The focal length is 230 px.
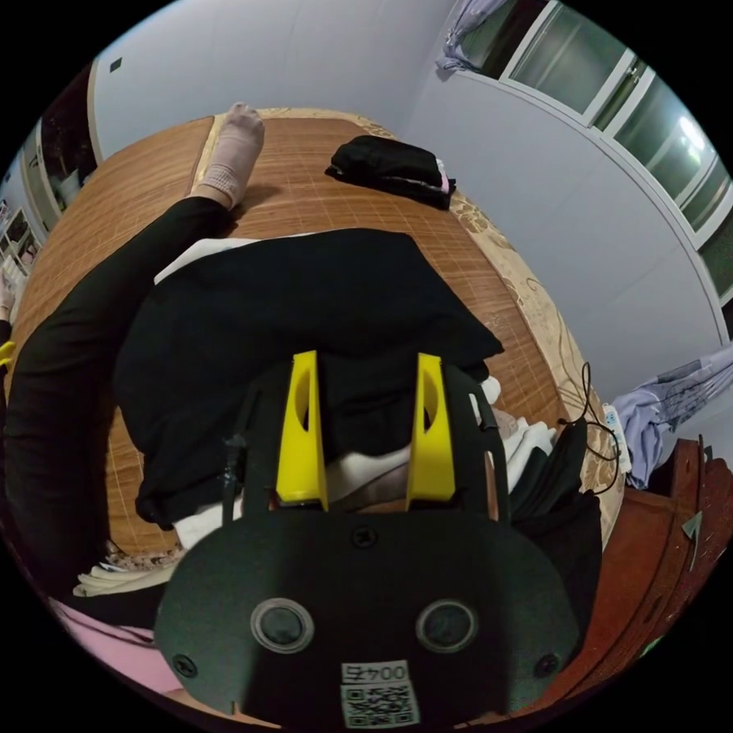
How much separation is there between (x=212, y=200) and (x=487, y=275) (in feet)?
1.689

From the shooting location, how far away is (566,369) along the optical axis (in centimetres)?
37.9

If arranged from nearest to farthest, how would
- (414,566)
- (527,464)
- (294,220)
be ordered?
(414,566), (527,464), (294,220)

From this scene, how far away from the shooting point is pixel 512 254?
1.532ft

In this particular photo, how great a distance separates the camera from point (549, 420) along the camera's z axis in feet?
1.076

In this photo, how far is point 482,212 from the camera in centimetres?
51.8

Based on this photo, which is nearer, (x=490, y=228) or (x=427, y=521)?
(x=427, y=521)

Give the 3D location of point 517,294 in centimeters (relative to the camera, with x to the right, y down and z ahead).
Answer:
(32.5, -15.7, 41.3)

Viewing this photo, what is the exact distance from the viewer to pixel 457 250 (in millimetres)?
414

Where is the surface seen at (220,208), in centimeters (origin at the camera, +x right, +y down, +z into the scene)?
(-22.7, -24.4, 26.0)

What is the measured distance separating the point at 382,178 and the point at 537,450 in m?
0.581

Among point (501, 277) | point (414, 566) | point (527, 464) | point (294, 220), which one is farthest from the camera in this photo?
point (501, 277)

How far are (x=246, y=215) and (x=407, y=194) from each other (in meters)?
0.367

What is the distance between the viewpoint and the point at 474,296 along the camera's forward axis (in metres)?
0.376

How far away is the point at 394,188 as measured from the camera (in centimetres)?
43.9

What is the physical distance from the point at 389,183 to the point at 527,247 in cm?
38.9

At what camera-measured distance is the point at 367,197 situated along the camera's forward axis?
416 mm

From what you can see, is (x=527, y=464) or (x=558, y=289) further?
(x=558, y=289)

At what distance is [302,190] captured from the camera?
382 mm

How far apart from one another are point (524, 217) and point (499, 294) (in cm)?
29.1

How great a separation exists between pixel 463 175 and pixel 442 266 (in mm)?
448

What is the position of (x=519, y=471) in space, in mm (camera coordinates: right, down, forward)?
(134, 92, 160)
